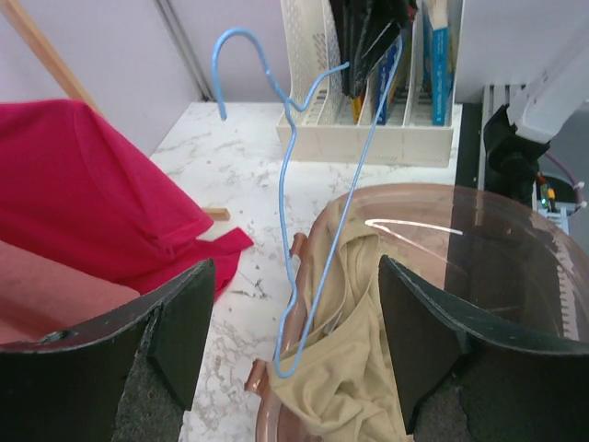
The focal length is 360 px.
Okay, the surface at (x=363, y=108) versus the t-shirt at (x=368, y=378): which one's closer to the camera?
the t-shirt at (x=368, y=378)

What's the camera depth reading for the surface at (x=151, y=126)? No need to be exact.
35 inches

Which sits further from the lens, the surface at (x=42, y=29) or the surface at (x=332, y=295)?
the surface at (x=42, y=29)

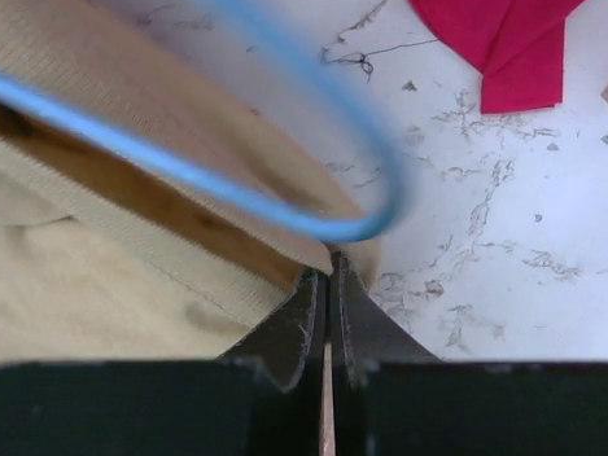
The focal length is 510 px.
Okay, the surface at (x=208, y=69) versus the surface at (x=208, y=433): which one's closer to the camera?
the surface at (x=208, y=433)

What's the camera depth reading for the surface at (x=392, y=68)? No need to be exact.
12 inches

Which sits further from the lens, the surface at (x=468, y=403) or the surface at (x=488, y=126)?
the surface at (x=488, y=126)

